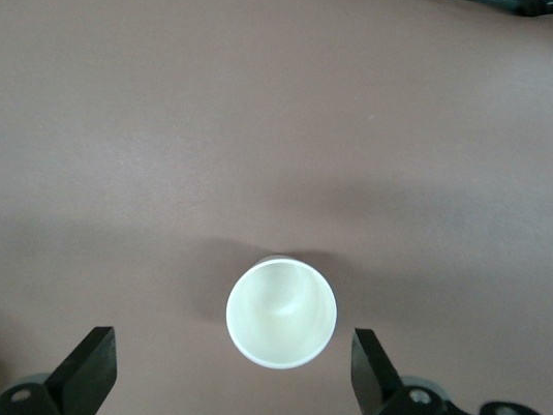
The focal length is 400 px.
(1) what is distance of pixel (x=129, y=184) to the camera
Solution: It's roughly 14.1 inches from the lens.
(2) Estimate the distance between the camera and pixel (x=346, y=18).
Solution: 14.0 inches or so.
(3) Give me the depth of pixel (x=484, y=246).
Solution: It's about 14.5 inches away.
(4) How far is pixel (x=491, y=57) from pixel (x=129, y=184)?
Solution: My estimate is 13.6 inches.
(5) Give the depth of pixel (x=491, y=57) relative to the camera.
Solution: I'd estimate 14.2 inches.
(6) How much is the distance from pixel (x=346, y=18) to pixel (x=145, y=137)?
Solution: That's roughly 8.3 inches.
